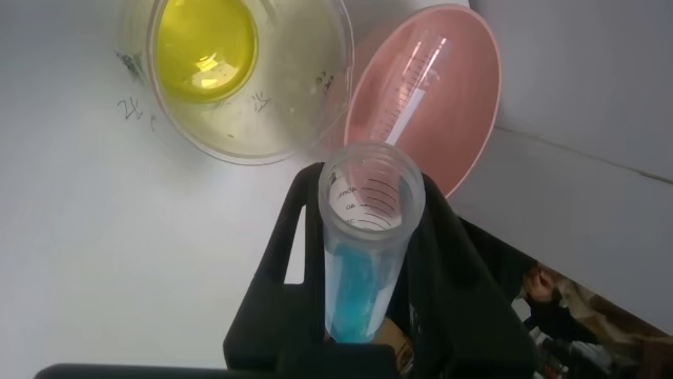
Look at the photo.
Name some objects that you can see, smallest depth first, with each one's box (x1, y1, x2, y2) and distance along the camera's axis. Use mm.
1. yellow round container: [157, 0, 258, 102]; 203 mm
2. clear round container: [119, 0, 354, 165]; 247 mm
3. pink oval bowl: [339, 5, 502, 196]; 298 mm

